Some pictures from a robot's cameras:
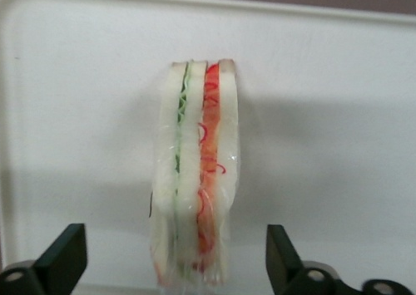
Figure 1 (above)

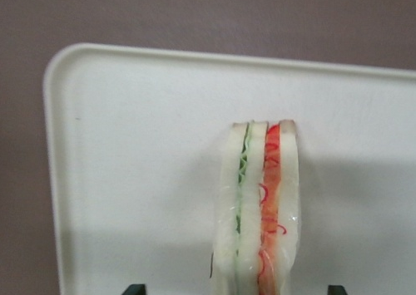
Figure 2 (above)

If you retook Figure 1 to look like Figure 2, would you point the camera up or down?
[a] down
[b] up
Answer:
b
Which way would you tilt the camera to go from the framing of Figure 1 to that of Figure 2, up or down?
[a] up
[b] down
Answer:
a
